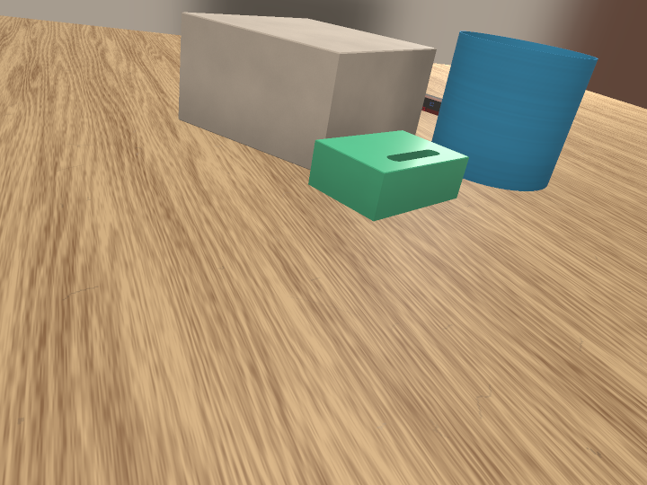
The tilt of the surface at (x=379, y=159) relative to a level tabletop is 0°.
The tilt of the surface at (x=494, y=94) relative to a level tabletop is 89°.
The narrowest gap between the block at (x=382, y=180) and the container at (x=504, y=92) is 0.04 m.
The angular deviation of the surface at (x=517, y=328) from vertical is 90°.
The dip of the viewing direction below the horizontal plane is 27°.
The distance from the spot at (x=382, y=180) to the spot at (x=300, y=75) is 0.10 m.
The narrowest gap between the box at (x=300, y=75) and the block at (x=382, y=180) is 0.01 m.
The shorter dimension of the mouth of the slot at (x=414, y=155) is 0.01 m.
